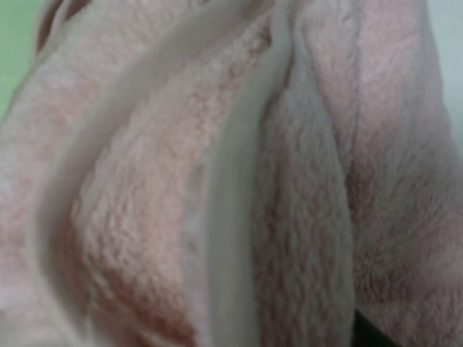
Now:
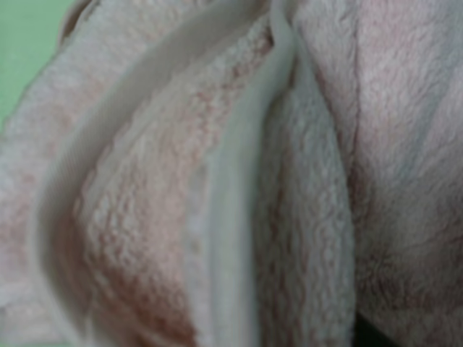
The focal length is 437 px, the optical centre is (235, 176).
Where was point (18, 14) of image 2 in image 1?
out of view
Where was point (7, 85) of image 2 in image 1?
out of view
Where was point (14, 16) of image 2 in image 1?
out of view
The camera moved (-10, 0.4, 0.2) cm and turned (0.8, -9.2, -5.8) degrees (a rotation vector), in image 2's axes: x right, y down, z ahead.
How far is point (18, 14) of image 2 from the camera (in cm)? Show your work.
Same point in image 1: out of view, so can't triangulate
Estimated depth ≈ 19.5 cm
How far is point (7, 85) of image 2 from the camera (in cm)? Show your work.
Same point in image 1: out of view, so can't triangulate
Estimated depth ≈ 19.8 cm
